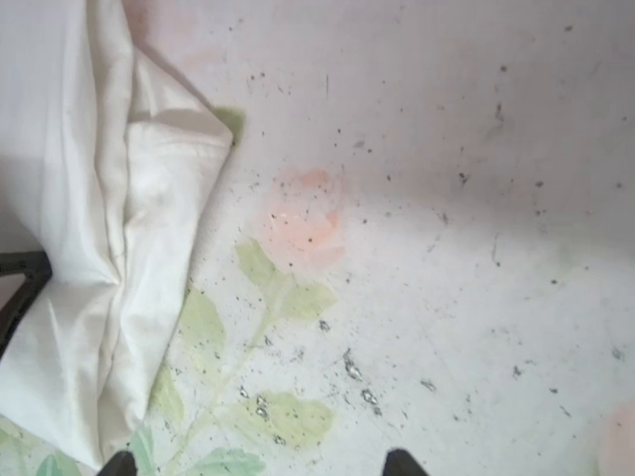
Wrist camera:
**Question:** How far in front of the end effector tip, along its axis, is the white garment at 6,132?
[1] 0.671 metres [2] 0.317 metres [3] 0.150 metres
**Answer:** 3

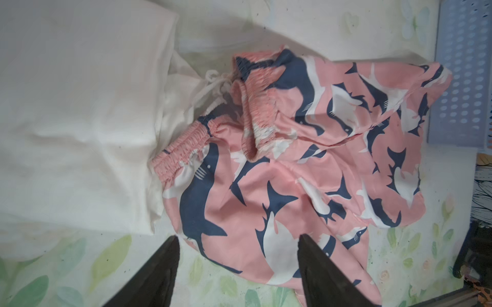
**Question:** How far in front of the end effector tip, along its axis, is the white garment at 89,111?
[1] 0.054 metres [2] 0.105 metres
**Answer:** 2

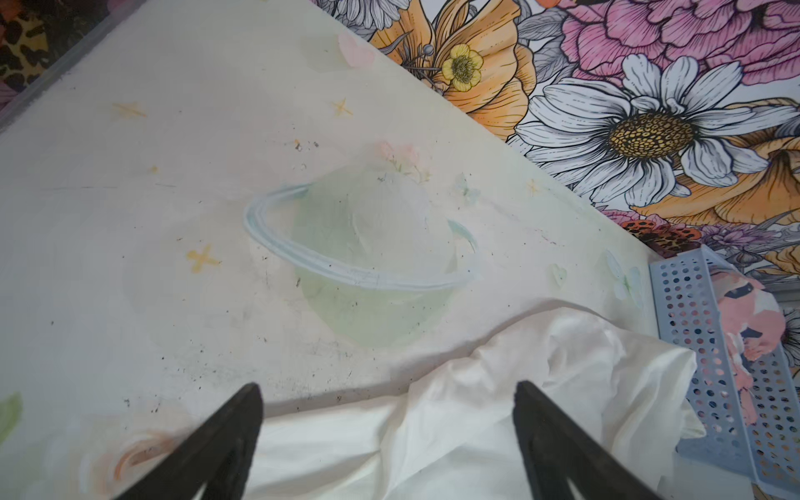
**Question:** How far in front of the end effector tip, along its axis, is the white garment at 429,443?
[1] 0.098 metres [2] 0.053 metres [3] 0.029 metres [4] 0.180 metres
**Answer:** 1

